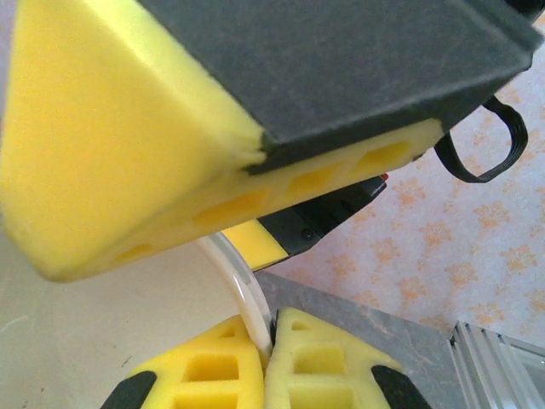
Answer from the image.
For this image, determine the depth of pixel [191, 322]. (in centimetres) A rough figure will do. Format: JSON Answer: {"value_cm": 11}
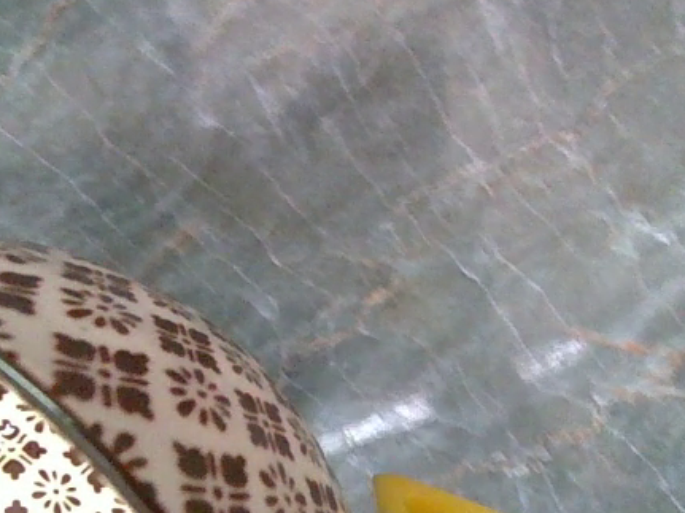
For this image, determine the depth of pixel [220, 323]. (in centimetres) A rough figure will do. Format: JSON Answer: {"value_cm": 14}
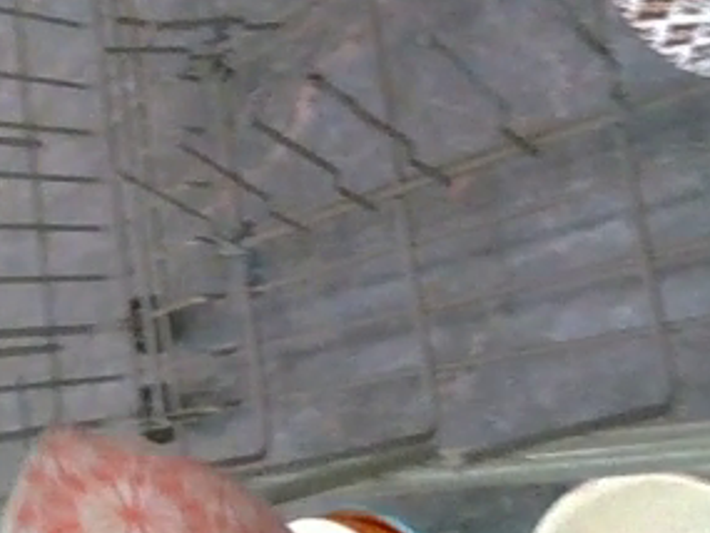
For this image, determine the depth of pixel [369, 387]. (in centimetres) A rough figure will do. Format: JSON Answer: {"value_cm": 48}
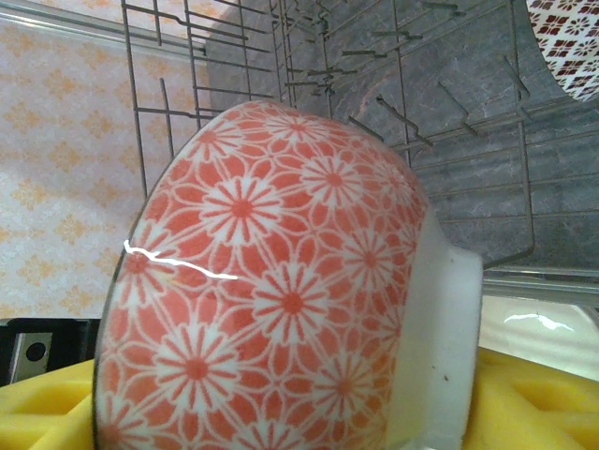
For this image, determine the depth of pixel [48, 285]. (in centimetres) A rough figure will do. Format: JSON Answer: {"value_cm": 69}
